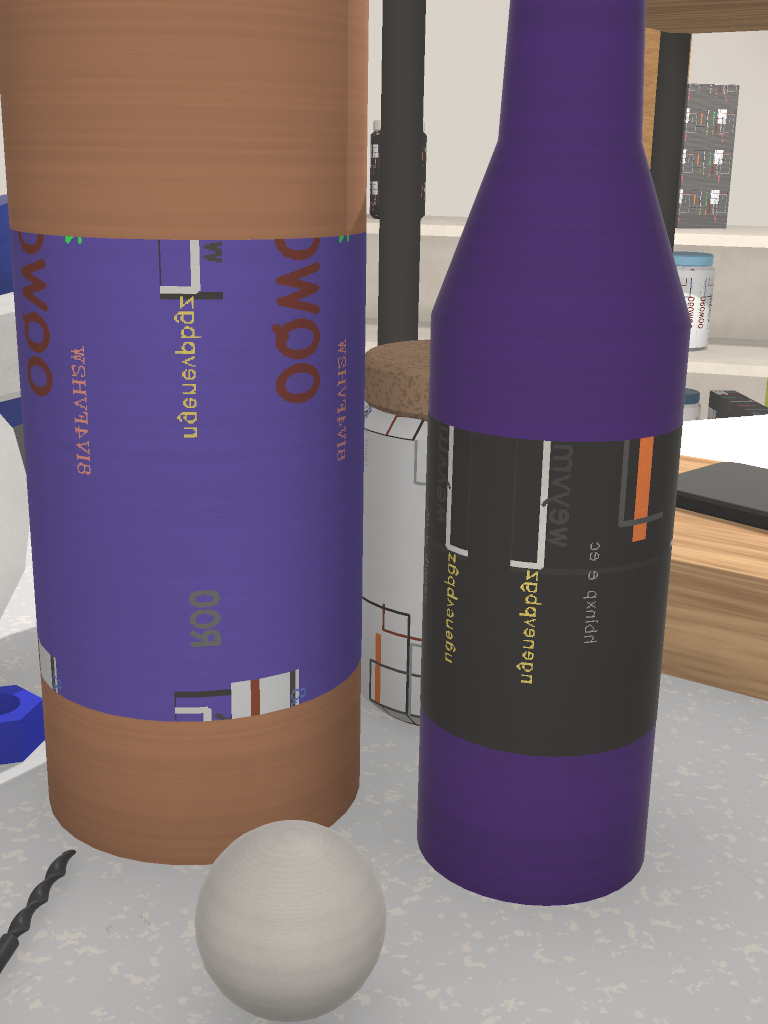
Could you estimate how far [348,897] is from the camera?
240 millimetres

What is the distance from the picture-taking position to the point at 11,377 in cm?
50.1

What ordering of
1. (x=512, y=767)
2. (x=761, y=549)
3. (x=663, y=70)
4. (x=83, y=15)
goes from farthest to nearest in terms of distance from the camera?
1. (x=663, y=70)
2. (x=761, y=549)
3. (x=512, y=767)
4. (x=83, y=15)

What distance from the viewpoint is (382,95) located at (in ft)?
1.418

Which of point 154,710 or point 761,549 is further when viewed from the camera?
point 761,549

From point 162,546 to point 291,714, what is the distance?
0.056 m

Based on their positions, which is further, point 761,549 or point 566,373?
point 761,549

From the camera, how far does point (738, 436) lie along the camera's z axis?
0.794 metres

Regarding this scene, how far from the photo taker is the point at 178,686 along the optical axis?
0.293 m

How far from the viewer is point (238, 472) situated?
0.921 ft

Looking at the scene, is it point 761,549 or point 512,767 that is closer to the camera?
point 512,767

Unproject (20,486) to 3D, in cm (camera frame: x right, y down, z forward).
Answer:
(-11.5, -0.8, 38.4)

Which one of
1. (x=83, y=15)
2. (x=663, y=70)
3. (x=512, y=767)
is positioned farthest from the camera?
(x=663, y=70)

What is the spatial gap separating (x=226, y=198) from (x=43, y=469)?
8.1 cm

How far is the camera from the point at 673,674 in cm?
42.4

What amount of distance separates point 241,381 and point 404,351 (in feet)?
0.379

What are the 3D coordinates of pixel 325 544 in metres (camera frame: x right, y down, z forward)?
(-0.015, 0.008, 0.301)

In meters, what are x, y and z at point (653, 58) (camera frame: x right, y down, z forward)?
(0.675, -1.136, 3.034)

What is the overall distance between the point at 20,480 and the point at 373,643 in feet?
0.404

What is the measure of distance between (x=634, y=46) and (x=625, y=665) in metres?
0.136

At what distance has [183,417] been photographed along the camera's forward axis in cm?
27.4

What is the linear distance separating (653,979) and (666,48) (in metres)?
0.491

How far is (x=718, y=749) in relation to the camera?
0.372 m
